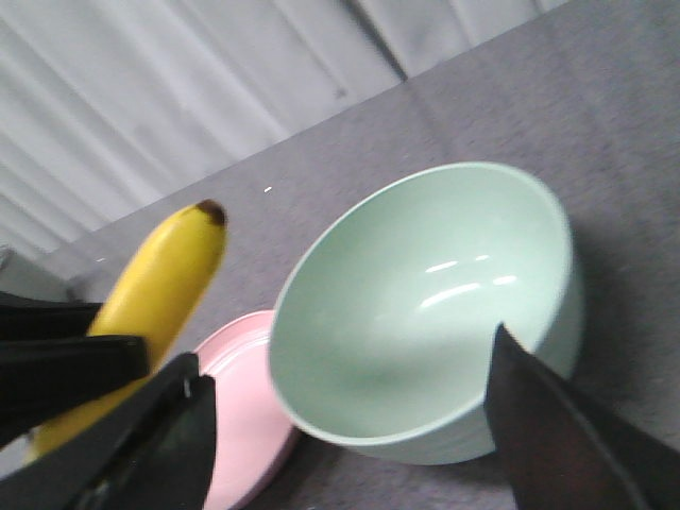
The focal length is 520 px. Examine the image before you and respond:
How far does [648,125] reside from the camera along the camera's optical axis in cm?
41.2

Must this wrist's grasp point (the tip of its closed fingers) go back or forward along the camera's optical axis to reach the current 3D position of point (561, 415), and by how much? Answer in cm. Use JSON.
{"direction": "back", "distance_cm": 3.5}

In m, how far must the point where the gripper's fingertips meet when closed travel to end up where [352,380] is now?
0.250

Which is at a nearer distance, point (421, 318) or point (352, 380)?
point (352, 380)

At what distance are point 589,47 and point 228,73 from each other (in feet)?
1.657

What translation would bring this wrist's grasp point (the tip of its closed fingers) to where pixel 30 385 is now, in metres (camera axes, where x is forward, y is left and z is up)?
(0.091, 0.123, -0.024)

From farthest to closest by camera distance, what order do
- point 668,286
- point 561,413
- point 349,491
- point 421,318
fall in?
point 421,318 > point 349,491 > point 668,286 > point 561,413

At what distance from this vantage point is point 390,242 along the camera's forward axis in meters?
0.395

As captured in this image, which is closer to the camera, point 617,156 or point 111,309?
point 111,309

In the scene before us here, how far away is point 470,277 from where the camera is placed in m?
0.379

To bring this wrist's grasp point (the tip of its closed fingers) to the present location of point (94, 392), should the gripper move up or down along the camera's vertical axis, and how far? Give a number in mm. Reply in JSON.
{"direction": "down", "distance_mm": 32}

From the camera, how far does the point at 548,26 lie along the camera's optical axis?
0.617 meters

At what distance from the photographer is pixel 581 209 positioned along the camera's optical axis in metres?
0.393

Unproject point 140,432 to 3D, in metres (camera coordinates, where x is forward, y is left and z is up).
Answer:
(0.081, 0.030, -0.029)

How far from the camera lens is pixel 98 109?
0.928 meters

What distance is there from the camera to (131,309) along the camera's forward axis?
24.7 centimetres

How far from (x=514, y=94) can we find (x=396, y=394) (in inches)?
14.35

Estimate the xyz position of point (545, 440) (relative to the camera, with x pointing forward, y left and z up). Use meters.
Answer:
(0.086, -0.034, -0.032)

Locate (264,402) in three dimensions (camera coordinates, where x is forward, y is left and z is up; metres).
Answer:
(0.448, 0.062, -0.136)

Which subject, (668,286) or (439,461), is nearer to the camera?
(439,461)

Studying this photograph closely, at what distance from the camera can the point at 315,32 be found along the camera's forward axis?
2.370ft

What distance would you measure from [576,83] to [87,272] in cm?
89.8

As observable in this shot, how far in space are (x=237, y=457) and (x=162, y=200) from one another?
2.437 ft

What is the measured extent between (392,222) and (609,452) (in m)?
0.322

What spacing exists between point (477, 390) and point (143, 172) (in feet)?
2.878

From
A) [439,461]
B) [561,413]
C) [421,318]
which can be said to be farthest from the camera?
[421,318]

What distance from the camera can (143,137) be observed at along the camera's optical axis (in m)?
0.952
